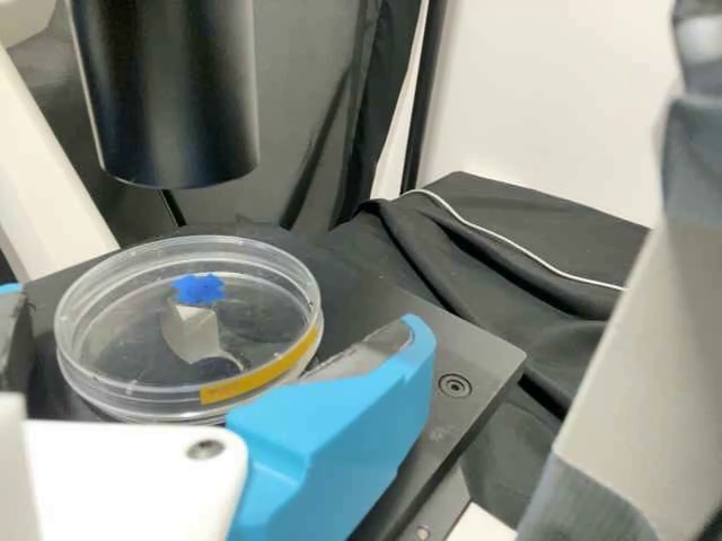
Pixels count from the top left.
Estimate the distance that separates the point at (306,21) and the point at (388,512). (in inches) Leave out the unit. -> 32.2
Please report the distance between the lens and the black cylinder. (in inches) Leave out the unit. -> 4.9
Which is the closer of the two, the point at (120,149) or the yellow strip? -> point at (120,149)
How far back from the lens is the point at (120,25)? (in inches) Leave out the unit. -> 4.5
Locate the microscope stage with one point. -> (480,365)
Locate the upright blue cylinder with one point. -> not visible
